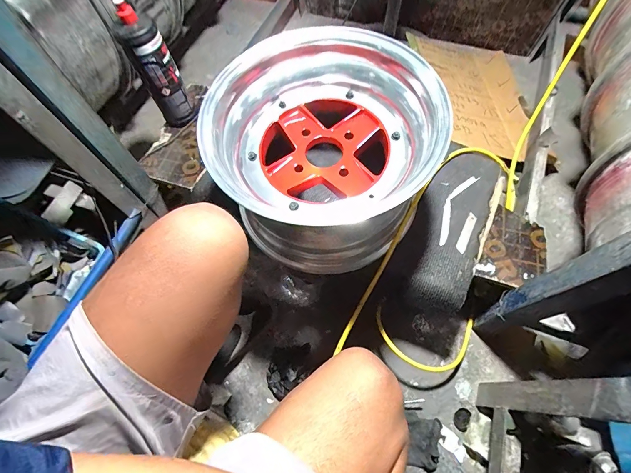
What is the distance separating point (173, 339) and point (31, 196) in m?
0.80

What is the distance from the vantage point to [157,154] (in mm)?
777

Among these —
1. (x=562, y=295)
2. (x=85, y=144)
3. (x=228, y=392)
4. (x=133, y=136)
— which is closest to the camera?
(x=562, y=295)

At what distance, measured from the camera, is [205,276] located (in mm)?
312

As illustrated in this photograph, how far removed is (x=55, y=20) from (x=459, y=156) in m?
0.92

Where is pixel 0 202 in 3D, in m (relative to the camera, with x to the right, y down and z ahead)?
(-0.638, -0.069, 0.654)

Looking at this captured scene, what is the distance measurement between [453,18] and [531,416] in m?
1.17

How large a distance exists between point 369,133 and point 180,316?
0.44 m

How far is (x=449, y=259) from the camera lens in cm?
61.1

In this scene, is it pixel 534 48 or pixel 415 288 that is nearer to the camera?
pixel 415 288

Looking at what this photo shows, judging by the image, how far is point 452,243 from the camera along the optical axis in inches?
24.50

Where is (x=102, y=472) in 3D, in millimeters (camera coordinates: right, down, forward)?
(-165, 183, 251)

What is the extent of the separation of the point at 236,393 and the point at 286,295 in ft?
0.77

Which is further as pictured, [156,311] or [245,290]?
[245,290]

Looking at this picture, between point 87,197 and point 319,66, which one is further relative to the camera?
point 87,197

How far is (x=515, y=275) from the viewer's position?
61.3cm

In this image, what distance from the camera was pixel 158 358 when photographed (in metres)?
0.31

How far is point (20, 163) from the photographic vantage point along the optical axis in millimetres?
819

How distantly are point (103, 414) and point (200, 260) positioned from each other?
6.48 inches

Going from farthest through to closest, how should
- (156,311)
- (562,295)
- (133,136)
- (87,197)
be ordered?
1. (133,136)
2. (87,197)
3. (562,295)
4. (156,311)

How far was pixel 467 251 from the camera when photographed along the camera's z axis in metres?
0.61

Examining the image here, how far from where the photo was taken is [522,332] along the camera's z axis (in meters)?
0.71

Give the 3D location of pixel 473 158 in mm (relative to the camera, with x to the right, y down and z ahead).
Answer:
(357, -175, 729)
